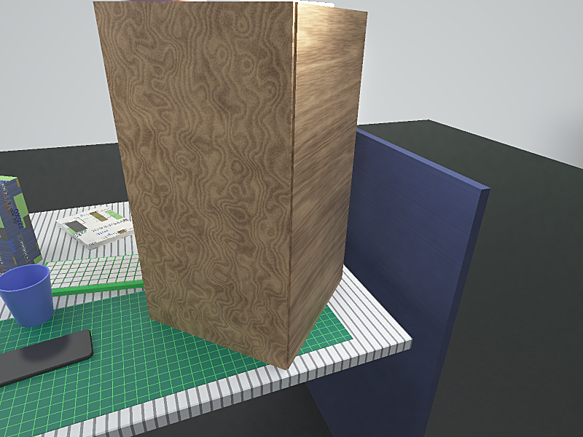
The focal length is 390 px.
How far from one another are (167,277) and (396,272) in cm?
50.4

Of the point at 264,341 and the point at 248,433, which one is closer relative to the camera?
the point at 264,341

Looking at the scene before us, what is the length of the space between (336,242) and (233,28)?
0.468 m

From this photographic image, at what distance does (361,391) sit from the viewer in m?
1.159

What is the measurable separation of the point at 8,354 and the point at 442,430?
1434 millimetres

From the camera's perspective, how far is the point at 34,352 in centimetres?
69.4

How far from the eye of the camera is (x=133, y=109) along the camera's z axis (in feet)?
1.931

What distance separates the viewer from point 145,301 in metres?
0.839

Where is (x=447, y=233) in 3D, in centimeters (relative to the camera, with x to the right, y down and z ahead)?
(29.0, 2.8, 72.6)

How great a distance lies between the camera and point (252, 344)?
69.0cm

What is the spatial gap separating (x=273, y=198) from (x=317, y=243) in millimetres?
174

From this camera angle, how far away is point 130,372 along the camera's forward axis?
670 mm

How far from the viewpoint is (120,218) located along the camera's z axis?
3.794ft

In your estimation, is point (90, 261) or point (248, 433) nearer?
point (90, 261)

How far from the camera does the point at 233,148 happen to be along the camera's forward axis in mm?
541

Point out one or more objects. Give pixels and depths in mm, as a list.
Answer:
- book (96, 227): 1105 mm
- cup (30, 298): 732 mm
- keyboard (95, 274): 895 mm

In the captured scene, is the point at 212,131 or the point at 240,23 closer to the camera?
the point at 240,23

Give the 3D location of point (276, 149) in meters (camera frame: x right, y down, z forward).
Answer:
(-0.020, -0.090, 0.513)
